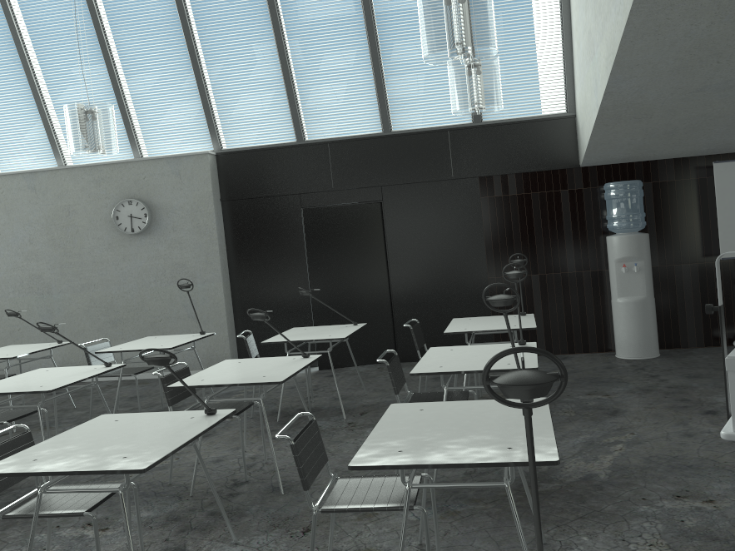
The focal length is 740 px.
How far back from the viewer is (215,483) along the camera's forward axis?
4555 mm

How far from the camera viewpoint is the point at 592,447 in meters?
4.61

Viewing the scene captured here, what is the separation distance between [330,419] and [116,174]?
4.35 meters

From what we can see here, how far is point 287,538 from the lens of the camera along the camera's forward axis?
3.63 metres

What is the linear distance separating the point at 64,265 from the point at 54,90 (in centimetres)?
203

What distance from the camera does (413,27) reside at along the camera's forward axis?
7670 millimetres

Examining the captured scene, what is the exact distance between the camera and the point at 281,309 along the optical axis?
8.48m

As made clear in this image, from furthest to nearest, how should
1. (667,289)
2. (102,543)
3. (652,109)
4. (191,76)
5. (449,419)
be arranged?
(191,76), (667,289), (652,109), (102,543), (449,419)

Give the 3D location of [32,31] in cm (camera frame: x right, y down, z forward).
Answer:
(-373, -272, 827)

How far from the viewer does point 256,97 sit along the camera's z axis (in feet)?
27.0

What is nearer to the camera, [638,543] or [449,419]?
[449,419]

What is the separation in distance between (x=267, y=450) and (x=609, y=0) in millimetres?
3814

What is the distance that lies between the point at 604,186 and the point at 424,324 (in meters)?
2.41

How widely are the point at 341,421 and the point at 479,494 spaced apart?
2.02 metres

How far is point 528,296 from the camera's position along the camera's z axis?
7910mm

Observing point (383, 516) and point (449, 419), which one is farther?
point (383, 516)

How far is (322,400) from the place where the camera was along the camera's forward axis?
21.8 ft

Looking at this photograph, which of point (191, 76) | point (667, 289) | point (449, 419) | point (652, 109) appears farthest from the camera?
point (191, 76)

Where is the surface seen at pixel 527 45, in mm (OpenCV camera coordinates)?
(1642, -2365, 7514)

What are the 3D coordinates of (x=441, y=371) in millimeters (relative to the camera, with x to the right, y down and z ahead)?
(406, 526, 4044)

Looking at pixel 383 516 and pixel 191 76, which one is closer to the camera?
pixel 383 516

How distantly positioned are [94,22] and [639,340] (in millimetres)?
6684

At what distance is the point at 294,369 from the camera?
4.54 metres
